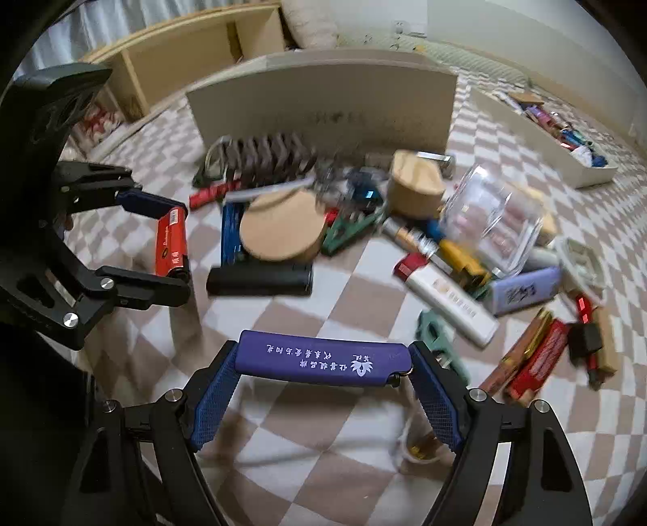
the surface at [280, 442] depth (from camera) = 0.110 meters
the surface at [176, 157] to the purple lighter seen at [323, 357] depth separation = 0.207 meters
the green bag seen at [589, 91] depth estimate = can't see any green bag
